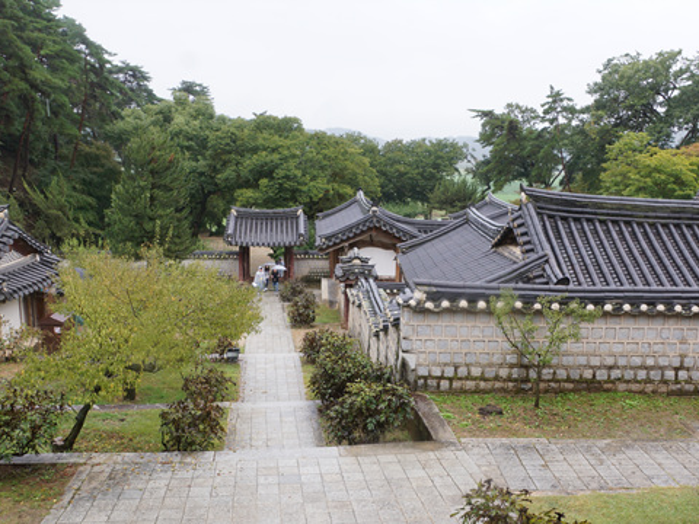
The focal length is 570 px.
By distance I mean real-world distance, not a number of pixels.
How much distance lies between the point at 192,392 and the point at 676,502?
24.8 feet

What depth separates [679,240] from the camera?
37.0ft

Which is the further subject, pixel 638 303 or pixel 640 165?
pixel 640 165

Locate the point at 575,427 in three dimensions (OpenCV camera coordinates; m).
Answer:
(3.51, 2.56, 8.75)

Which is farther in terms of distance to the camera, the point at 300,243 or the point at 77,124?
the point at 77,124

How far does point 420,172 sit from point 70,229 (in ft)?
98.6

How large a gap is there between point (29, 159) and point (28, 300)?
1039 inches

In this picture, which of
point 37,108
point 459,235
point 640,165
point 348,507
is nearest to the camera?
point 348,507

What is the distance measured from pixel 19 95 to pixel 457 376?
115 ft

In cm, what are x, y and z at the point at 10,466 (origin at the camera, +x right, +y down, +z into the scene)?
(-447, 270, 755)

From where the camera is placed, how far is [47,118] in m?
36.7

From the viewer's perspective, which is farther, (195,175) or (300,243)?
(195,175)

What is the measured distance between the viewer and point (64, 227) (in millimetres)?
32514

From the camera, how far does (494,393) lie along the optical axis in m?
9.83

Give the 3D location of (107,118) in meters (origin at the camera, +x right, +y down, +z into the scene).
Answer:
(-18.73, -11.08, 44.04)

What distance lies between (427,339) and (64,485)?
569 centimetres

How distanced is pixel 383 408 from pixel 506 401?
7.66 ft

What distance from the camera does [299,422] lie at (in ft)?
36.5

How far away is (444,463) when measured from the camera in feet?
25.1

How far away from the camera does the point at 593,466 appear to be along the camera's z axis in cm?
759

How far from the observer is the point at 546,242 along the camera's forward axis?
35.6 ft

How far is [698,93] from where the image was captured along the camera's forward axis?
37138 millimetres

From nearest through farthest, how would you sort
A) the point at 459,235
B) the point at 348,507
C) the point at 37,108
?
1. the point at 348,507
2. the point at 459,235
3. the point at 37,108
